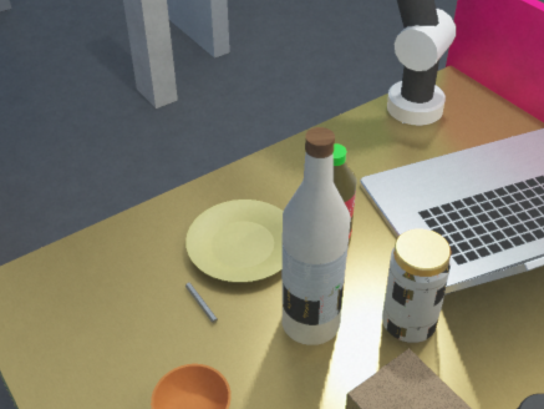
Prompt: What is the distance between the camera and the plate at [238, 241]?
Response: about 1031 millimeters

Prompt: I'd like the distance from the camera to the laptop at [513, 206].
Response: about 1065 millimeters

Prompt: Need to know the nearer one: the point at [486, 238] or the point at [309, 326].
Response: the point at [309, 326]

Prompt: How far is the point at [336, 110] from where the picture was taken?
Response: about 2778 millimeters

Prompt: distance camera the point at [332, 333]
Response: about 909 millimeters

